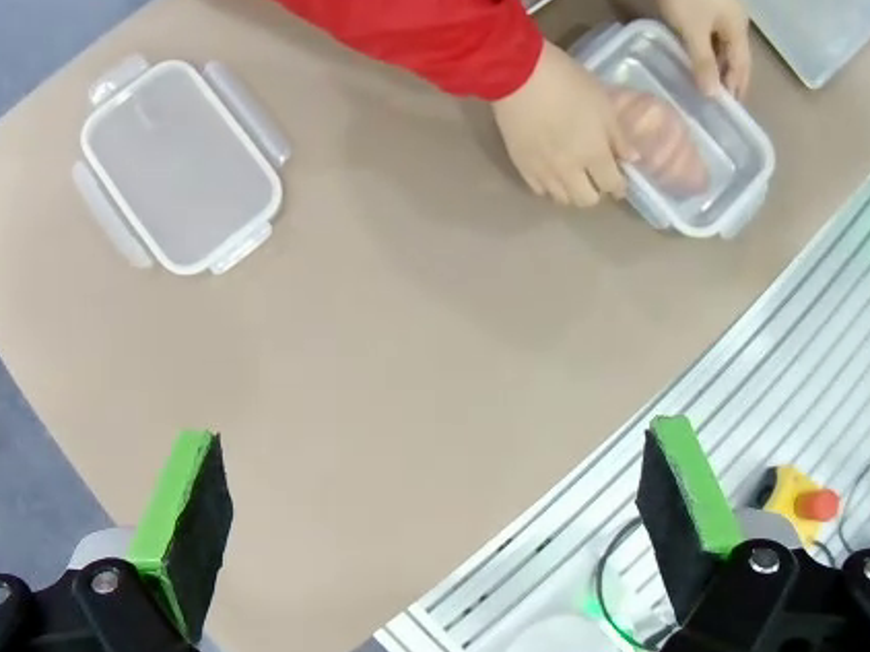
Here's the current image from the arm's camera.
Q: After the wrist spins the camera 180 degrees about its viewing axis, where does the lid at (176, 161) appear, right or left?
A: right
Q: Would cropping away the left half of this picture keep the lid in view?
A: no
